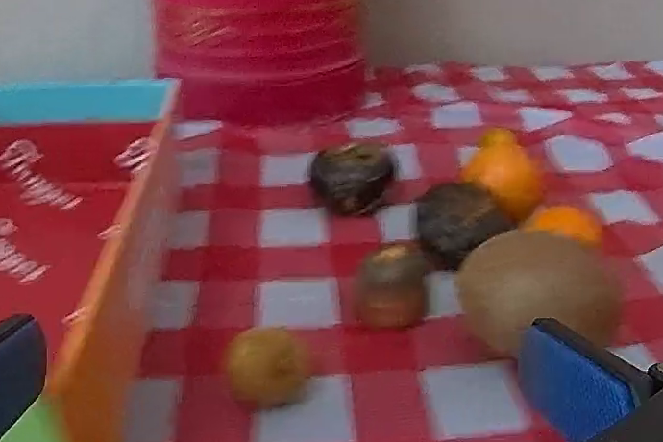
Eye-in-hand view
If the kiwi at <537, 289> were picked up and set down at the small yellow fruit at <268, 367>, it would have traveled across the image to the left.
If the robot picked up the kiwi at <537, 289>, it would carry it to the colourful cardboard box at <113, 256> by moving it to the left in the frame.
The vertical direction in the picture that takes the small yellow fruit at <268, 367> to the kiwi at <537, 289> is up.
